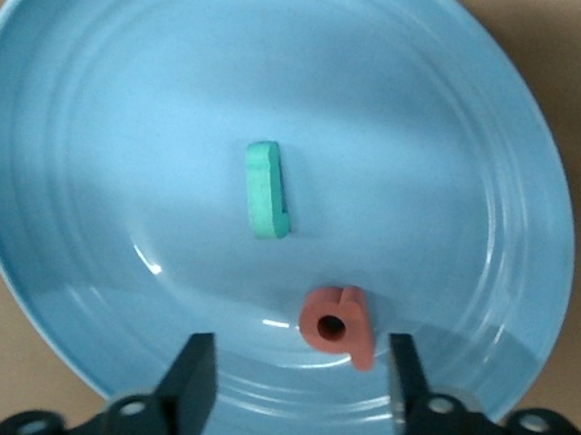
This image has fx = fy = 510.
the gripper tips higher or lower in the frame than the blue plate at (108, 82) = Lower.
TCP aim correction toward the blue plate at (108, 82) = 2.6 inches to the left and 3.5 inches up.
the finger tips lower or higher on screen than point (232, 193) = Lower.
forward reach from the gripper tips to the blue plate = 0.6 inches.
